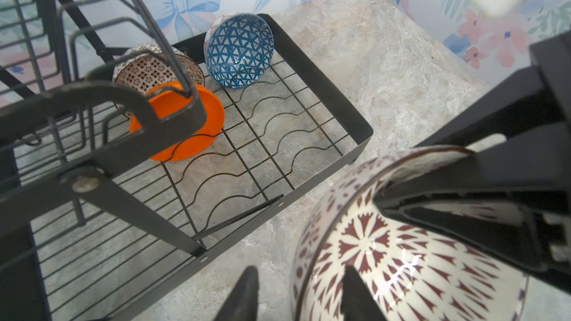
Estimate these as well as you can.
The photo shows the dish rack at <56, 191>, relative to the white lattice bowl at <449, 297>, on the left.
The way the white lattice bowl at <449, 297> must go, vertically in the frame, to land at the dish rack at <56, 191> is up.
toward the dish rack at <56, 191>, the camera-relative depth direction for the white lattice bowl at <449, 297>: closer
